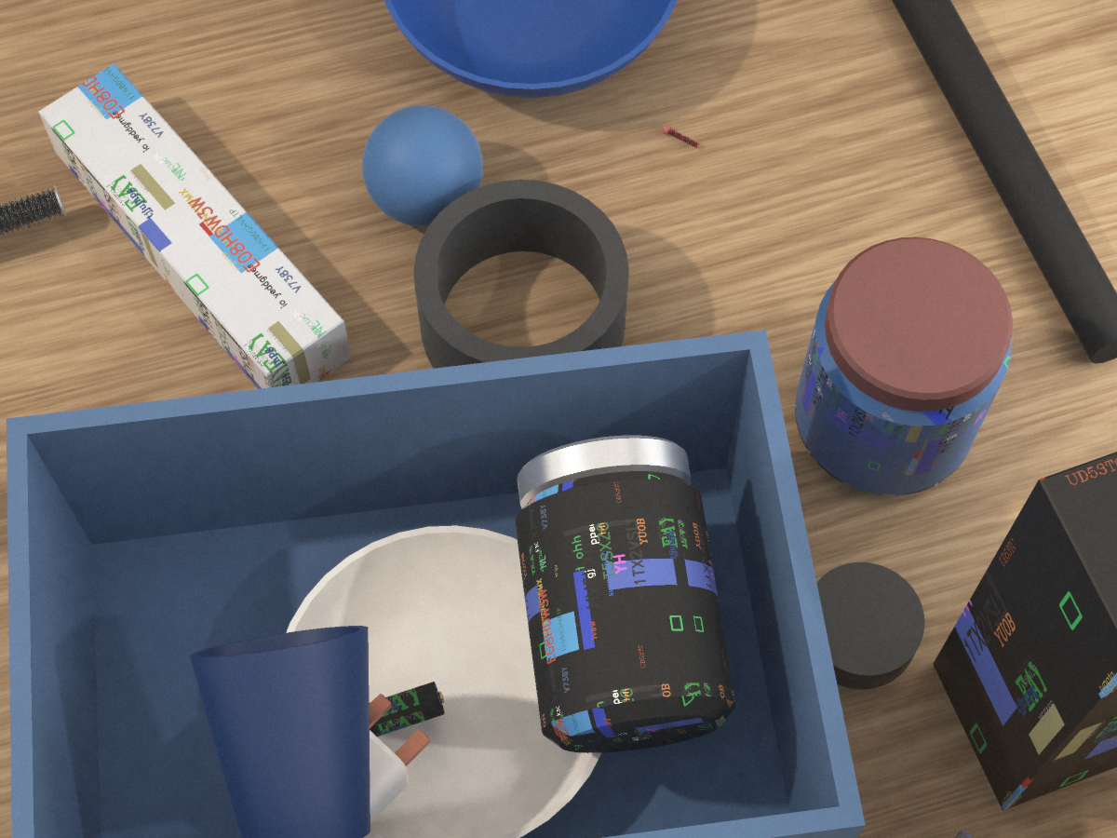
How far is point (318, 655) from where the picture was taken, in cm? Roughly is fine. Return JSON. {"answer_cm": 70}
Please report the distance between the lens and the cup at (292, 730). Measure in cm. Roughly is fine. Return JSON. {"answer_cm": 70}
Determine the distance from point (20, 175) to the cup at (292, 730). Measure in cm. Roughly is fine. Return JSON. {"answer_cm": 38}
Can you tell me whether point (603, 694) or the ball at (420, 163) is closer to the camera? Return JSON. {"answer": "point (603, 694)"}
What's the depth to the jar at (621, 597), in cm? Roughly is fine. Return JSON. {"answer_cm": 73}
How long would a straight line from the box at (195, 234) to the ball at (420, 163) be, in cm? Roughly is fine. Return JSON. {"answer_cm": 11}
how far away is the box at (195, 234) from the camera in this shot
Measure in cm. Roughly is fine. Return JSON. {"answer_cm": 89}
